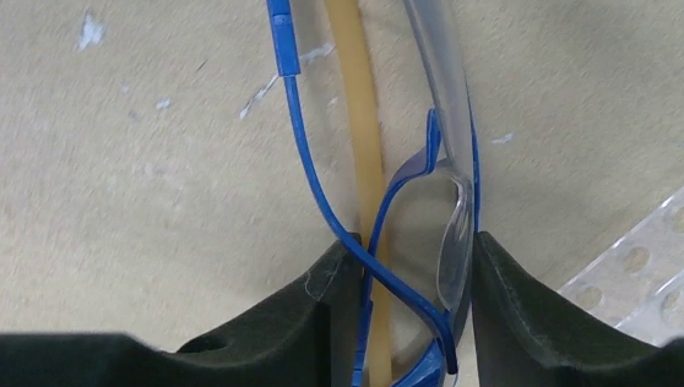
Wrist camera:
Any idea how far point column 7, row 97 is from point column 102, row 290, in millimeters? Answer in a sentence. My estimate is 56 mm.
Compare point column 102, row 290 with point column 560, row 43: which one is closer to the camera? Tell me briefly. Point column 560, row 43.
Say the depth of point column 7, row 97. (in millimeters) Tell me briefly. Maybe 144 mm.
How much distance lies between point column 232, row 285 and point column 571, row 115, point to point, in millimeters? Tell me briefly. Approximately 109 mm.
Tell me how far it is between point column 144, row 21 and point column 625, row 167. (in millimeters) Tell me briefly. Estimated: 136 mm.
